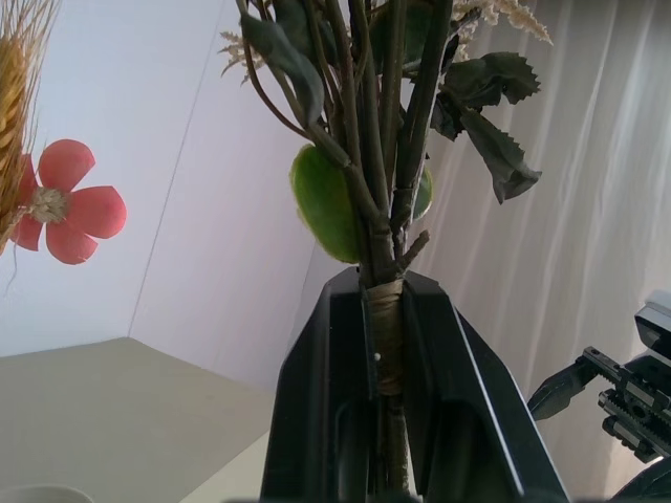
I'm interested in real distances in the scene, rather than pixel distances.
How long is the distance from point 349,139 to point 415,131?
0.045ft

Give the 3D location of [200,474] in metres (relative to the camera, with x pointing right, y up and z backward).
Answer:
(-0.153, -0.248, -0.462)

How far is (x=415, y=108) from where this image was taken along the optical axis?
83 mm

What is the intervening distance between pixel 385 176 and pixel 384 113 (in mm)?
13

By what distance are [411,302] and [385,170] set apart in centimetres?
2.7

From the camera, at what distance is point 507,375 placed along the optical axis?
0.211ft

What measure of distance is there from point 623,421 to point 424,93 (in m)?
0.27

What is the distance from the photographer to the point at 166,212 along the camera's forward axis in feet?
2.87

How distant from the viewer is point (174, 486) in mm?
427

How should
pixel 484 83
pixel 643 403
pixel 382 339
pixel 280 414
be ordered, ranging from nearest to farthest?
pixel 280 414
pixel 382 339
pixel 484 83
pixel 643 403

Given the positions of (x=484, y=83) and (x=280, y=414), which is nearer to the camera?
(x=280, y=414)

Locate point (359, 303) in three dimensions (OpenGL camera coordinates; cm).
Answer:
(0.4, -0.9, -7.9)

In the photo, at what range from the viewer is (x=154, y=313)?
92.4cm

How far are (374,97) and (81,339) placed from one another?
862 millimetres

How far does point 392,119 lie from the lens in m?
0.08

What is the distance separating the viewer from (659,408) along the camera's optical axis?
0.23m

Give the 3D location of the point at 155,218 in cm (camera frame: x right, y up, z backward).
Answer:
(-37.5, 7.6, -85.3)

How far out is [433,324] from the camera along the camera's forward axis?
0.07 meters

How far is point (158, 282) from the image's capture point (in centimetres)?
91.1

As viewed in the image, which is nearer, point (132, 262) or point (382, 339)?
point (382, 339)

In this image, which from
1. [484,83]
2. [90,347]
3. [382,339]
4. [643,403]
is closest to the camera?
[382,339]

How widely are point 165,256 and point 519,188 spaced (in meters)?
0.90
